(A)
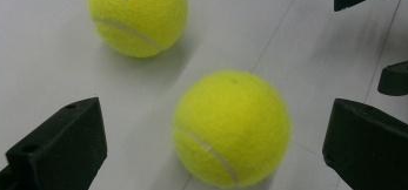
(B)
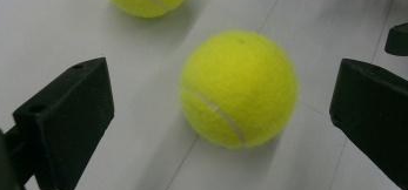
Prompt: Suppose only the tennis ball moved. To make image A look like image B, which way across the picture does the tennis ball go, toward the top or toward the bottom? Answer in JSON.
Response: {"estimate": "toward the top"}

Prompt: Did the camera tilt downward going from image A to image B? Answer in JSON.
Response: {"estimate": "yes"}

